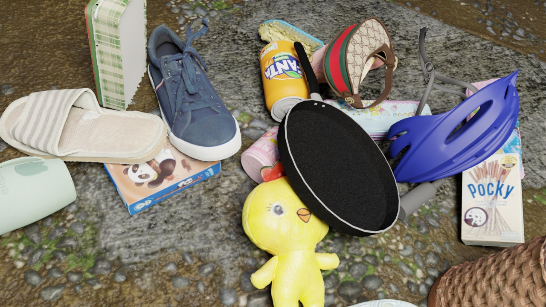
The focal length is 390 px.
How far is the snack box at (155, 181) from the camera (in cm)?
59.9
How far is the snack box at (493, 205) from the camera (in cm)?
61.7
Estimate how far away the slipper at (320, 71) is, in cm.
75.5
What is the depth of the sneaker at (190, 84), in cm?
61.5
